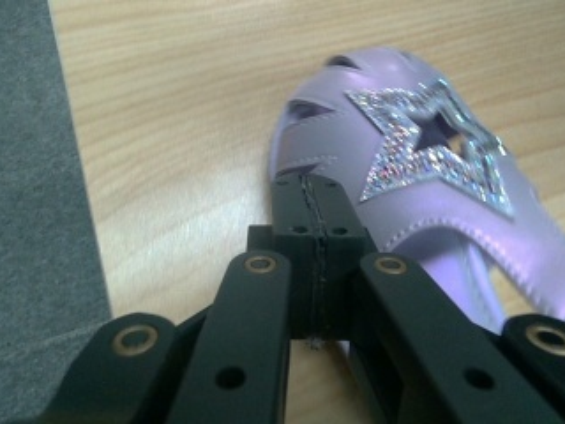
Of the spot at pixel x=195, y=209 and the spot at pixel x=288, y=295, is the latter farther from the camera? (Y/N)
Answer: N
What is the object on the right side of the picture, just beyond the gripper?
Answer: A light purple shoe
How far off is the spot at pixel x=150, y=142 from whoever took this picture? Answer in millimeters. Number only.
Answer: 139
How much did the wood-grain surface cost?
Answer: I can't tell its price from the photo.
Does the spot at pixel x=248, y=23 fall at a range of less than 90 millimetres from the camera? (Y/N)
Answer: N
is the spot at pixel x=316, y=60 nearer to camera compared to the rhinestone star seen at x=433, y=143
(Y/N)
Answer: N
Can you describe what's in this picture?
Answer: A black robot gripper reaches toward a light purple shoe with a sparkly silver star, lying on a light wood-grain surface with a grey area to the left.
